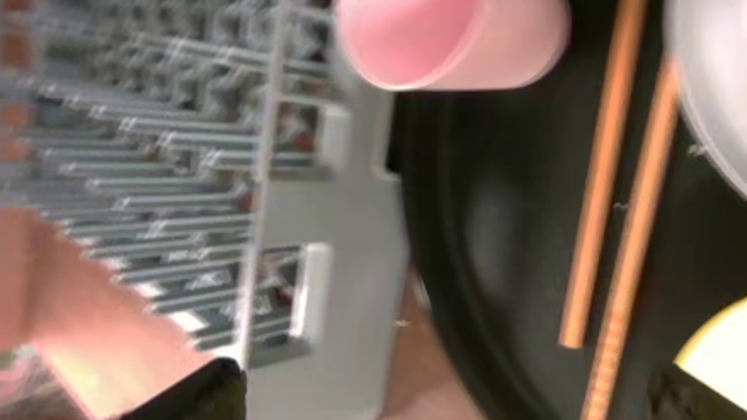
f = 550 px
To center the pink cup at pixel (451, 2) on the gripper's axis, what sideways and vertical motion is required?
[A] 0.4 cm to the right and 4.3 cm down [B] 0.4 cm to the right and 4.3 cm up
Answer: B
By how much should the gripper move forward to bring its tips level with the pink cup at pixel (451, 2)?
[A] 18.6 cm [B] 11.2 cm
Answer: A
